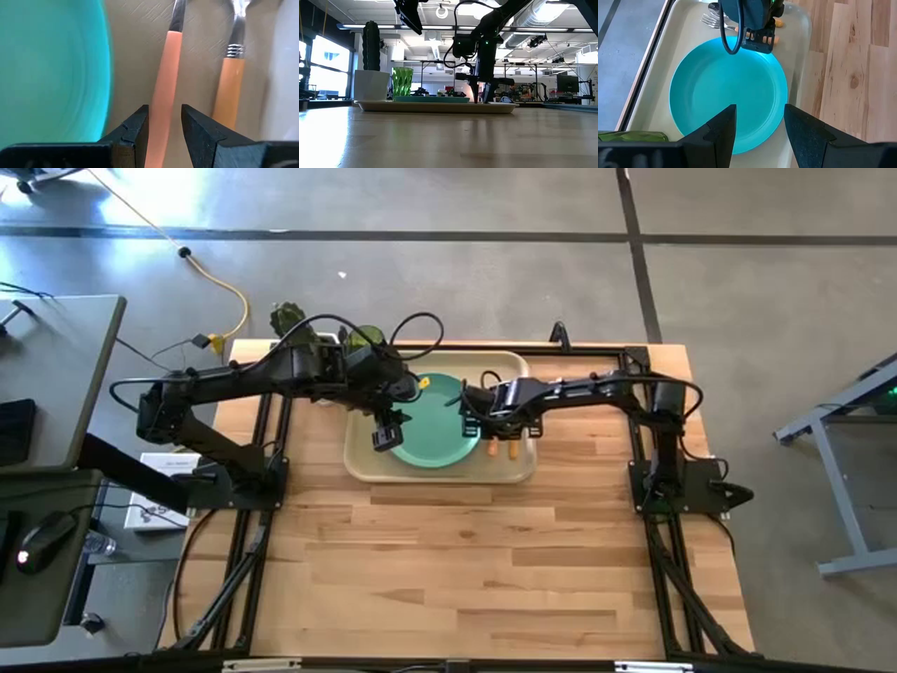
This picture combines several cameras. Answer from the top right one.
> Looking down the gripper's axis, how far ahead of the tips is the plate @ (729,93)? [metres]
around 0.220m
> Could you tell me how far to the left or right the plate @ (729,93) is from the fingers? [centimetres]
left by 5.5cm
